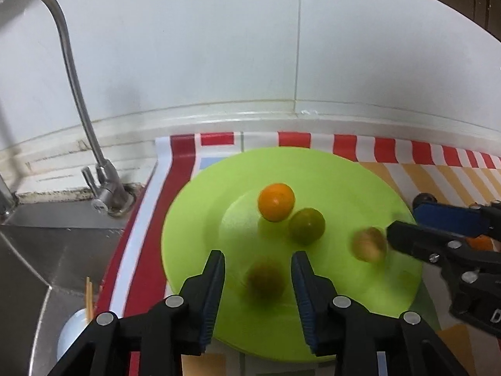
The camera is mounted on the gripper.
- How wide is the orange fruit @ column 276, row 201 where the fingers would close on it? Tell me briefly.
- 0.031 m or so.
- Find the depth of the blurred brown fruit @ column 369, row 244. Tell me briefly.
- Estimated at 0.168 m.
- Please compare the blurred olive fruit @ column 264, row 279 and the lime-green plate and say which is nearer to the camera. Tell me briefly.
- The closer one is the blurred olive fruit.
